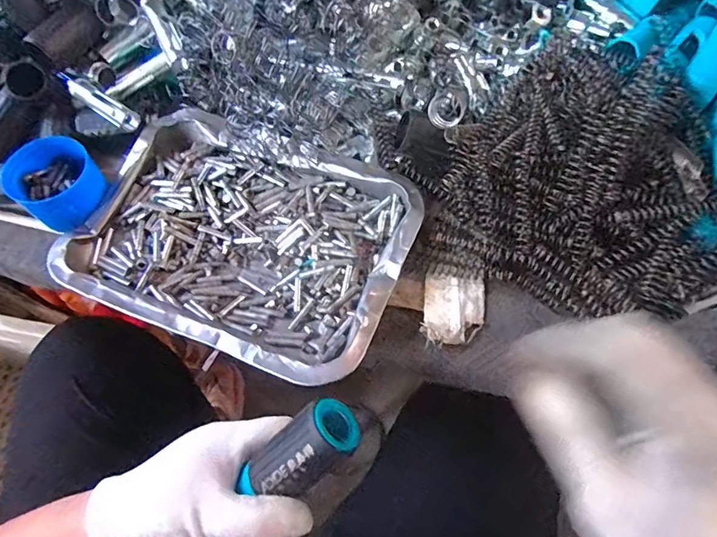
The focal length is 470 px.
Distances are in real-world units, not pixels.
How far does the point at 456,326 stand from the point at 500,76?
8.58 inches

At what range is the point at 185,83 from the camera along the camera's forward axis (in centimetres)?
42.2

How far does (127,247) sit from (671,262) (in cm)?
41.3

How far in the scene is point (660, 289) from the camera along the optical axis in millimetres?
327

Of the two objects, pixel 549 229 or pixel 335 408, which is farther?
pixel 549 229

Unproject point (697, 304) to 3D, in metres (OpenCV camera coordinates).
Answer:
(0.240, 0.026, 0.330)

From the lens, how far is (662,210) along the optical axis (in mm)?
335

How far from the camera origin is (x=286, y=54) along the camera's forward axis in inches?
15.96

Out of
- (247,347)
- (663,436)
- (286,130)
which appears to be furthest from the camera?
(286,130)

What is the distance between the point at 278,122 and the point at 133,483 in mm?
292

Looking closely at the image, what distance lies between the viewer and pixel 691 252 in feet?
1.072

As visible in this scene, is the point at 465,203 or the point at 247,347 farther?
the point at 465,203

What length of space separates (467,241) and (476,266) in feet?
0.068

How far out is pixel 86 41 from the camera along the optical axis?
0.433 meters

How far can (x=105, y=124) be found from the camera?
42.5 cm

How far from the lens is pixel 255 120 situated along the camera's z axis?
40.9 centimetres

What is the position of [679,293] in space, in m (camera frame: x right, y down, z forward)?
(0.224, 0.017, 0.326)

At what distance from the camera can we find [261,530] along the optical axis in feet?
0.795

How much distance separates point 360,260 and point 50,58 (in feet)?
1.121

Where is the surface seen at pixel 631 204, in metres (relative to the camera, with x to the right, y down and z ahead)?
(0.199, -0.047, 0.340)

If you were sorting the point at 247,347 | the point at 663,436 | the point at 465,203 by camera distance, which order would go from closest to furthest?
the point at 663,436 < the point at 247,347 < the point at 465,203

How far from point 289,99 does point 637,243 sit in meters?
0.299

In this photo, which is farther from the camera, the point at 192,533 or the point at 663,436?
the point at 192,533
